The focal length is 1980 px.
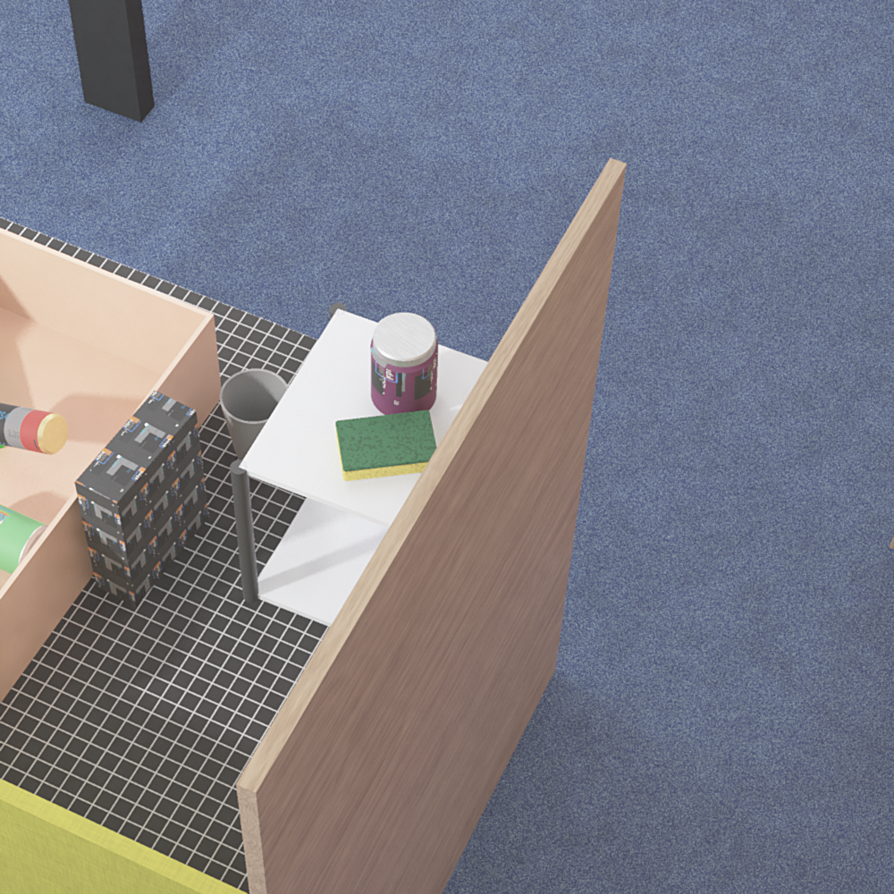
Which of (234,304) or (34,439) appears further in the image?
(234,304)

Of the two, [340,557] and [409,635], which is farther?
[340,557]

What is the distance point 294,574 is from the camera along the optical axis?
249.6cm

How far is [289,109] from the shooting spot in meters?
3.890

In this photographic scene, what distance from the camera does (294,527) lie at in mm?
2539

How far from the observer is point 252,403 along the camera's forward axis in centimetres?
260.3

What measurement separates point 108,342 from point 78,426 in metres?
0.133

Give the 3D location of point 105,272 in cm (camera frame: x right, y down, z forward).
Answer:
(-44.6, -22.8, 257.8)

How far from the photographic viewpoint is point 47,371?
8.824 feet

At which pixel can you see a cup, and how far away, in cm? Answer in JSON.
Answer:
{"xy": [249, 405], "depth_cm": 260.4}

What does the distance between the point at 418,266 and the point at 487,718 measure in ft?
3.833

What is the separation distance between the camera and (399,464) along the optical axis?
2247mm

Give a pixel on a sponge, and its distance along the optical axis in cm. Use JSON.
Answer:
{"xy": [384, 444], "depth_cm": 226.0}

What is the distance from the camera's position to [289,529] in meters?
2.537

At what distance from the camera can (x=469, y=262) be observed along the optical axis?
366.1 cm

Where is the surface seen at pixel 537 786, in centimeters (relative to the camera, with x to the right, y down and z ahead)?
(13.9, 51.9, 301.9)

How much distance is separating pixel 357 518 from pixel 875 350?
137.1cm

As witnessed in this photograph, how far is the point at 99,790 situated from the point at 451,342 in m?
1.421
